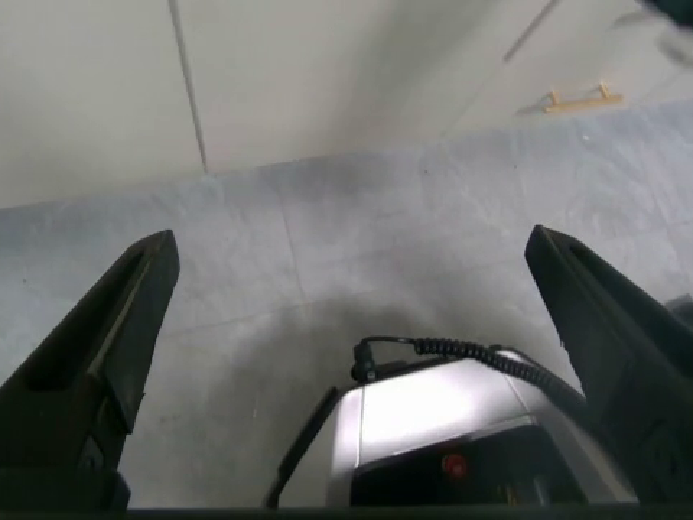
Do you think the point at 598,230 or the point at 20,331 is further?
the point at 598,230

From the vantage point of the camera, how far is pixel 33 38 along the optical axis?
0.369 m

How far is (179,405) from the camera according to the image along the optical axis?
0.751 metres

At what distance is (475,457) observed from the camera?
0.659 metres

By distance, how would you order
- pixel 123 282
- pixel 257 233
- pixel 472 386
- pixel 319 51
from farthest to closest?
pixel 257 233 > pixel 472 386 > pixel 319 51 > pixel 123 282

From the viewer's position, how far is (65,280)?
0.741 m

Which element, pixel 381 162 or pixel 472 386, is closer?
pixel 472 386

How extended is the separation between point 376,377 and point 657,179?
2.595 ft

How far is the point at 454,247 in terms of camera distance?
0.895 metres

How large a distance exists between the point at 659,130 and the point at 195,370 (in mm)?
1053

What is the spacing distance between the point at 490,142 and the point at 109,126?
27.60 inches

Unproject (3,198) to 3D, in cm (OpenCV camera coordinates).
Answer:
(-47.1, -8.4, 61.5)

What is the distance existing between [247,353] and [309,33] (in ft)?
1.693

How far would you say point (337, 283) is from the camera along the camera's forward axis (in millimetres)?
841

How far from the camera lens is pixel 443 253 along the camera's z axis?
2.917 ft

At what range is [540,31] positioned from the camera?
57.5cm

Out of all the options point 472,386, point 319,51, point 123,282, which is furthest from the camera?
point 472,386

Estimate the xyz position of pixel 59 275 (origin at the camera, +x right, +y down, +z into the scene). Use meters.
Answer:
(-0.470, 0.024, 0.741)

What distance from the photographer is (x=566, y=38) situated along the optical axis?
611 mm

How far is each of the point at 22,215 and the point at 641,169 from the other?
117.6cm

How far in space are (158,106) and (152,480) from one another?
57.2 centimetres

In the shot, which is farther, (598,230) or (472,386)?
(598,230)

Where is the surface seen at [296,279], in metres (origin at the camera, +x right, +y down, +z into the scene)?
(-0.090, 0.033, 0.828)
